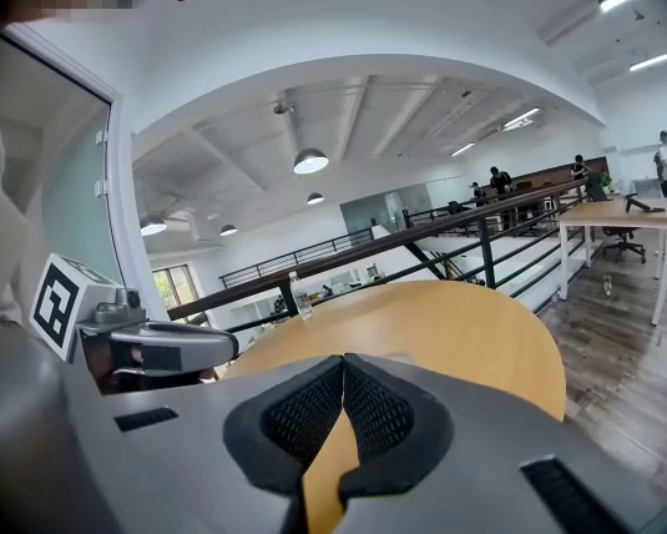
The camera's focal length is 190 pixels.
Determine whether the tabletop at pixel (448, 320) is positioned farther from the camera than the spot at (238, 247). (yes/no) No
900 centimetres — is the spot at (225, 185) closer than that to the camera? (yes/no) Yes
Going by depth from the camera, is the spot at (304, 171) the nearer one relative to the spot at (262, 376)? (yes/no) No
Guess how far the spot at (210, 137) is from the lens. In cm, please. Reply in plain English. Roughly 259 centimetres from the viewpoint.
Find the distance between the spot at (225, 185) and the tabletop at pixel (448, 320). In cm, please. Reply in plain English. Around 587 centimetres, point to point.
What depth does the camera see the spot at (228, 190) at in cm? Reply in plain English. I'd say 497 centimetres.
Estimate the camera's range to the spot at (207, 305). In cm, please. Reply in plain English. 98 centimetres or so.
